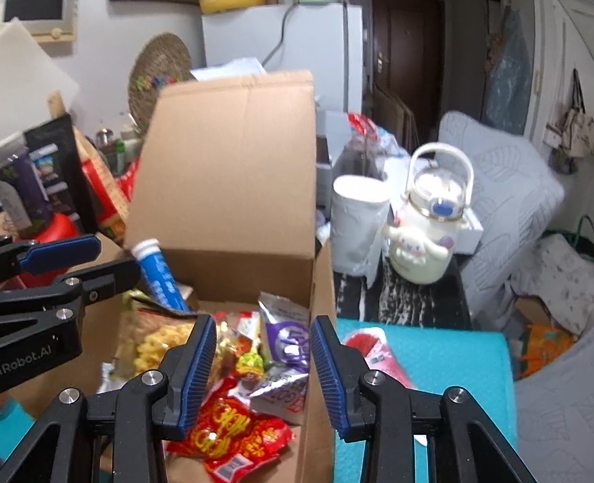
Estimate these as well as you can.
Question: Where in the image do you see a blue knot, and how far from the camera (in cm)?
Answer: not found

Question: At which pixel can you see the purple packet, and how far away, in cm?
Answer: x=293, y=338, 26 cm

Question: From where the camera stands, is the spot at pixel x=301, y=387 or the spot at pixel x=307, y=324 closer?
Answer: spot at pixel x=301, y=387

Question: Which has more distance from the camera: the spot at pixel x=162, y=376 or the cream character kettle?
Answer: cream character kettle

Question: So how far away from us is the red-and-white packet at x=377, y=352 in this picture, in cm? A rough figure will do. Digits only.
Answer: 29

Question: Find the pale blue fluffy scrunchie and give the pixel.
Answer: not visible

Question: Work out whether the blue tube or the spot at pixel x=454, y=50 is the more distant one.
Answer: spot at pixel x=454, y=50

